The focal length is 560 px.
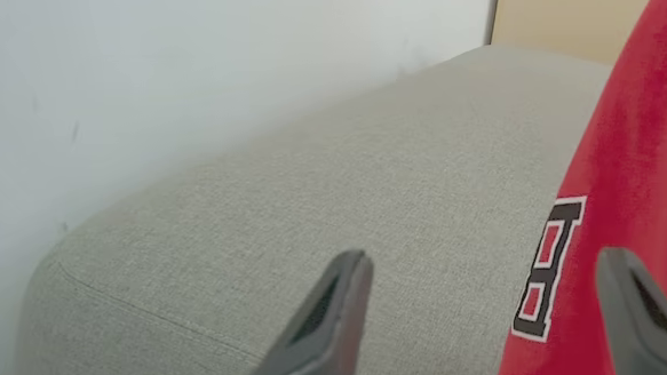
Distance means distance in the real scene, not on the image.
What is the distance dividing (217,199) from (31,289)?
0.152 m

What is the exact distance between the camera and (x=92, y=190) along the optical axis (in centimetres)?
65.3

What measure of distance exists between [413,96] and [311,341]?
0.651 metres

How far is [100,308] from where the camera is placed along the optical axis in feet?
1.427

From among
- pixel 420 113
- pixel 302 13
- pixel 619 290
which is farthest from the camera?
pixel 302 13

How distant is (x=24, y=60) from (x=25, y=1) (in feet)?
0.162

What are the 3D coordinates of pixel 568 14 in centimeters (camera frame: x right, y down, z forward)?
(62.0, -47.1, 142.3)

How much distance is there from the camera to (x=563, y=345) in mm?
191

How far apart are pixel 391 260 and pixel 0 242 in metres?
0.382

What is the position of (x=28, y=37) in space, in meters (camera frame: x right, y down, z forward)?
(-0.259, -0.129, 0.556)

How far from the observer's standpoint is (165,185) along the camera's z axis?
1.775 feet

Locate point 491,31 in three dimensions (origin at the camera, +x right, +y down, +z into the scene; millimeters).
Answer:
(458, -462, 1608)

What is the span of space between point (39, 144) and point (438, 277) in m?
0.407

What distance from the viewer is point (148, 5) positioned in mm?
647

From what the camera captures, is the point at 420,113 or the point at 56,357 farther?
the point at 420,113

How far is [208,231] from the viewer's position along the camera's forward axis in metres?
0.463

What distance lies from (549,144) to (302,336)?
562mm

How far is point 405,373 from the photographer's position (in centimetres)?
34.4

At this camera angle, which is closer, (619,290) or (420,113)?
(619,290)

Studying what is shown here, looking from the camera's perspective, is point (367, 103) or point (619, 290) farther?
point (367, 103)

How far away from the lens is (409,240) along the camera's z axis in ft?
1.425

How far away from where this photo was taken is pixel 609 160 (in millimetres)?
172

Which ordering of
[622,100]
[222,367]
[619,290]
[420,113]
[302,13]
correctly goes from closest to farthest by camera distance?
[619,290] → [622,100] → [222,367] → [420,113] → [302,13]
